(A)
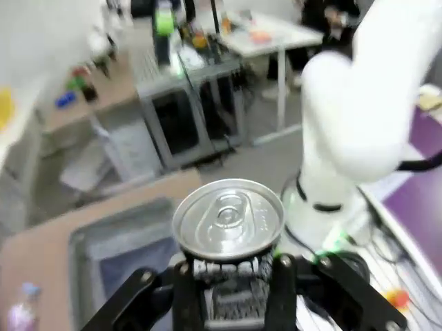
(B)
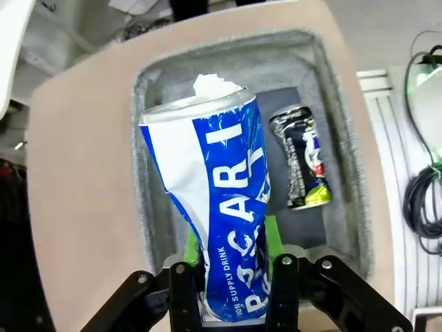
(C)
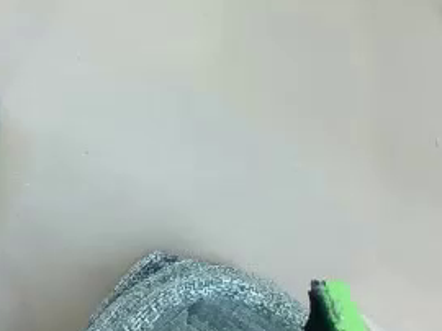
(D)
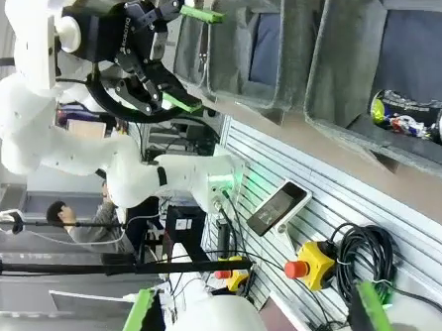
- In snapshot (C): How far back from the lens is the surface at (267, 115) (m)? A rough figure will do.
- 0.29m
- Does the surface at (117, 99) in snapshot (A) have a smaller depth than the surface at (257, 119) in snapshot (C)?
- no
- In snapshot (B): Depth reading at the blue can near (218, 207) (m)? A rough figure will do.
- 0.10m
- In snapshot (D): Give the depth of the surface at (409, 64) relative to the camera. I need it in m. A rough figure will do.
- 0.41m
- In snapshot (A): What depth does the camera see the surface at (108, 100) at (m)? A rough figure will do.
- 1.26m
